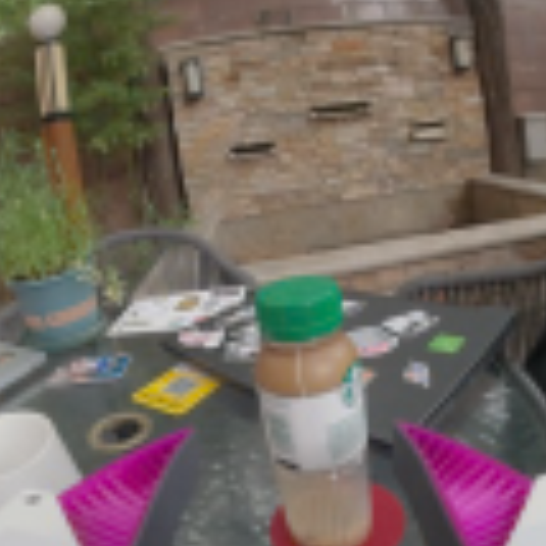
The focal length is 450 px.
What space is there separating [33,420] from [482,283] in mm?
673

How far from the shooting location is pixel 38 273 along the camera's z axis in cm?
58.1

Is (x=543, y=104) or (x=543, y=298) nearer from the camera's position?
(x=543, y=298)

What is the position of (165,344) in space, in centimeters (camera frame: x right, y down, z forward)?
(-13.7, 9.1, 55.5)

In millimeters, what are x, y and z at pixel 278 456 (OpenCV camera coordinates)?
(2, 95, 218)

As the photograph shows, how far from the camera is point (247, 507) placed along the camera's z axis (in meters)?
0.288

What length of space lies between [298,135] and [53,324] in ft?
9.790

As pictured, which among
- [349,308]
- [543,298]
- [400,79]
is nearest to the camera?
[349,308]

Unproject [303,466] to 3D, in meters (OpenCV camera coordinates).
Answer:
(0.015, 0.097, 0.209)

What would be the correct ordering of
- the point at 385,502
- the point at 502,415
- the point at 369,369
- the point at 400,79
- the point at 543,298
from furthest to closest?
the point at 400,79
the point at 543,298
the point at 369,369
the point at 502,415
the point at 385,502

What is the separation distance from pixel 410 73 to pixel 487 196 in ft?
3.777

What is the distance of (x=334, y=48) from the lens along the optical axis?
3125mm

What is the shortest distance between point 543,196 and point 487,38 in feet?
5.243

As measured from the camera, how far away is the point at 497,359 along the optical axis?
415 mm

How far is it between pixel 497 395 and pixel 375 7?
3630 millimetres

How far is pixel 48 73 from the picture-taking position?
87.13 inches

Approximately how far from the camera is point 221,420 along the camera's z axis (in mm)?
403

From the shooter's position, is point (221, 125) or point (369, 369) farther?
point (221, 125)

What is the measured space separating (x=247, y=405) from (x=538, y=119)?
4.127 m

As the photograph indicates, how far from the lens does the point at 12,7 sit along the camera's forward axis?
2432mm

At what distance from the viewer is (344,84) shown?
3.210 metres

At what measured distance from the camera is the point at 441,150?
3.397 meters

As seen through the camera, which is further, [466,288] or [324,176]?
[324,176]
